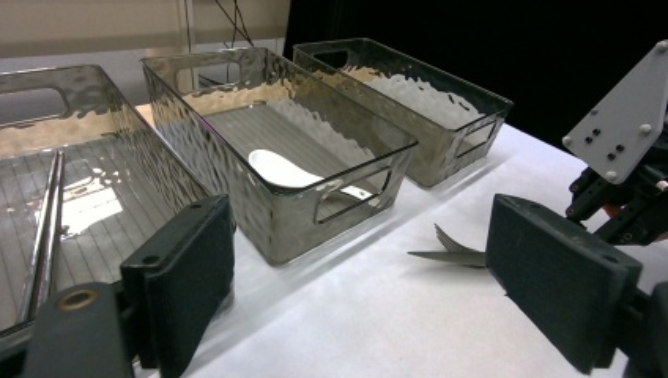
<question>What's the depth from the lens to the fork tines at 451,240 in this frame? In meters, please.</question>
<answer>0.319 m.</answer>
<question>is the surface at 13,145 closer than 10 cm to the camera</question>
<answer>No.</answer>
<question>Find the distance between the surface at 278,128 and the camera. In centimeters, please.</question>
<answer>43.3 cm.</answer>
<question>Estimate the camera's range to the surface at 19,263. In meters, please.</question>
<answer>0.234 m.</answer>
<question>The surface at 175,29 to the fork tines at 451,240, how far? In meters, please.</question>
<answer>1.457 m.</answer>
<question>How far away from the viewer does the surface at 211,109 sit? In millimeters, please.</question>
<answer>436 mm.</answer>
